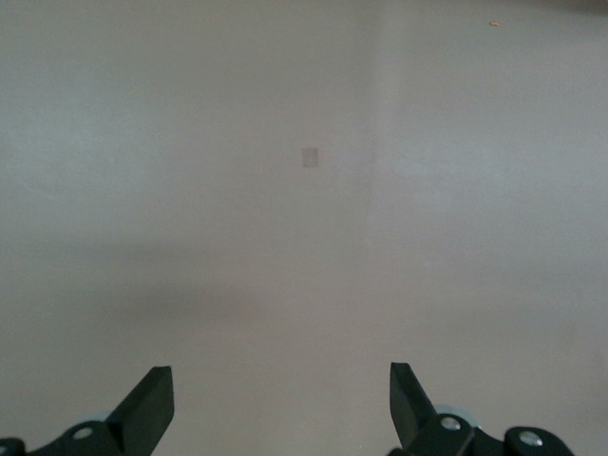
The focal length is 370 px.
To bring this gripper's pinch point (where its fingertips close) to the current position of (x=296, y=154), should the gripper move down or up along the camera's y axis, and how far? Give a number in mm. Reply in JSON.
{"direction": "up", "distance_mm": 180}

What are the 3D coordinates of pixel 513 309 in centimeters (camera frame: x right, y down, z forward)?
(33.4, 12.5, 59.1)

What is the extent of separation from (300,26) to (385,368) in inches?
21.38

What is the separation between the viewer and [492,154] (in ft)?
1.864

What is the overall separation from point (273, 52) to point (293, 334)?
16.94 inches

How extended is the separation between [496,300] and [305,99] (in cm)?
43.7

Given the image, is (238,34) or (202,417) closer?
(238,34)

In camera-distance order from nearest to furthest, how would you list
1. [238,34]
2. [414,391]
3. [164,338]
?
1. [414,391]
2. [238,34]
3. [164,338]

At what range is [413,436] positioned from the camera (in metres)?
0.120

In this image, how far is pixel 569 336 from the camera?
59.9 centimetres

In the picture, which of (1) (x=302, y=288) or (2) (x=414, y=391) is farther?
(1) (x=302, y=288)

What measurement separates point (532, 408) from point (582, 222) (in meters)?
0.316

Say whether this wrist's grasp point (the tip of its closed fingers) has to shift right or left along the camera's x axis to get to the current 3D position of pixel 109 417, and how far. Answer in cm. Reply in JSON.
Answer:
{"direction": "left", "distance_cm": 5.1}

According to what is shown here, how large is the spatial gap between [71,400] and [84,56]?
0.527 meters

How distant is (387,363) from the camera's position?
0.591 meters

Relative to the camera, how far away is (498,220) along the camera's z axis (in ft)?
1.894

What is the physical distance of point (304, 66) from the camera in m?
0.546

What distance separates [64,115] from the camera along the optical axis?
53.9 centimetres

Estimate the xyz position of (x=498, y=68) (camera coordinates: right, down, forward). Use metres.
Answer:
(0.292, -0.249, 0.557)

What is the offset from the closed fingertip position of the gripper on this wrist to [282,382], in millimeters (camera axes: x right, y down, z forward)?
(-29, 178, 423)

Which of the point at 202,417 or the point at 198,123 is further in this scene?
the point at 202,417

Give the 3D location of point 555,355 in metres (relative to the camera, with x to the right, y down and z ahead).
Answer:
(0.409, 0.204, 0.601)

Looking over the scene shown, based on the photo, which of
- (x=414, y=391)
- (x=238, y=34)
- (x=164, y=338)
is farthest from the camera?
(x=164, y=338)

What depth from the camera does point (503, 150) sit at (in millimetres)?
568

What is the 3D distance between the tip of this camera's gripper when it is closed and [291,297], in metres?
0.413

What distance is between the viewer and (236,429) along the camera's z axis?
0.592m

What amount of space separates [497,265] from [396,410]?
1.716 ft
